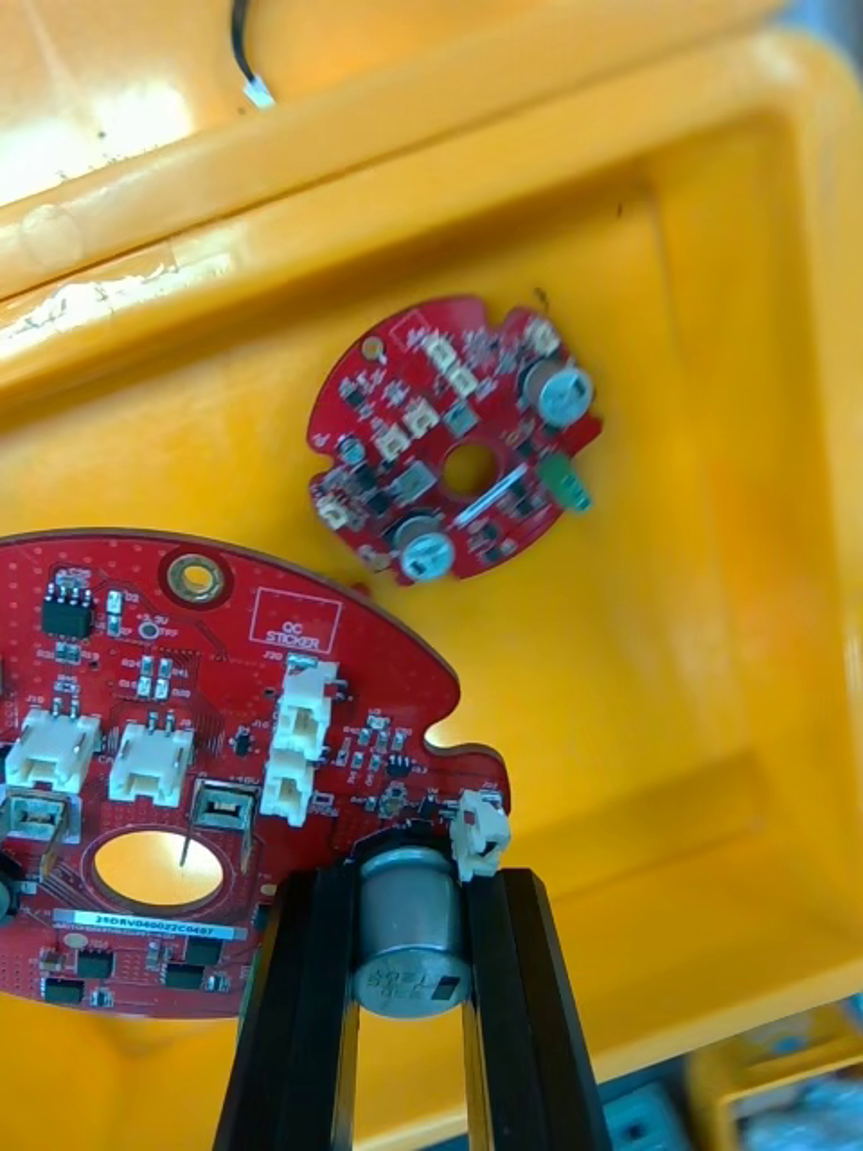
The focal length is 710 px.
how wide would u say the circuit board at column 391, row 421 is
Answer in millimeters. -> 90 mm
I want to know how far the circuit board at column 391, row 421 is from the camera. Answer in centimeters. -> 21.1 cm
